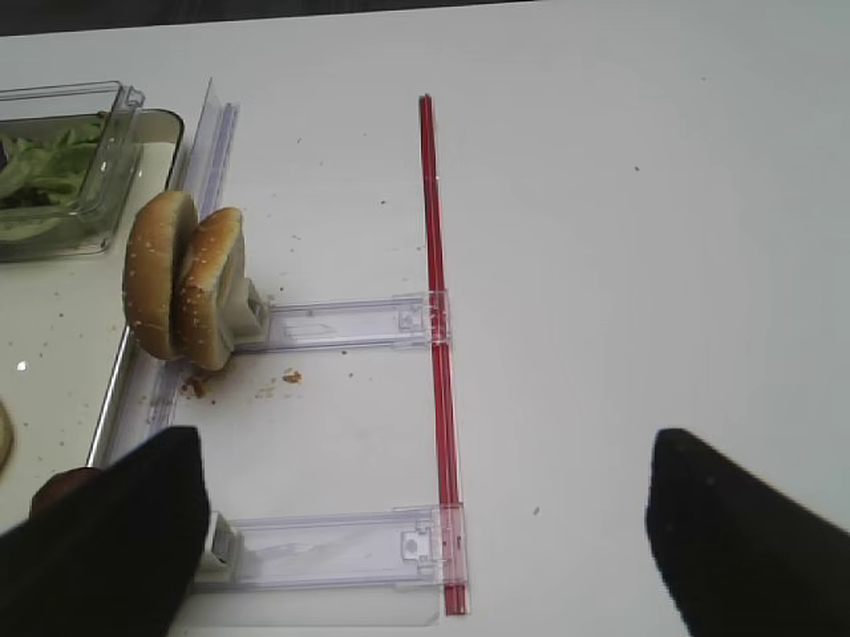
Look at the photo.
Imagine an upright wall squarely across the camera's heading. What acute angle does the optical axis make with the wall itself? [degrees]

35

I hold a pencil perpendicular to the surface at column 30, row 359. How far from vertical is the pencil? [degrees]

0

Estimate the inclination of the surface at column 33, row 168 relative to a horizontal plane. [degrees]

10

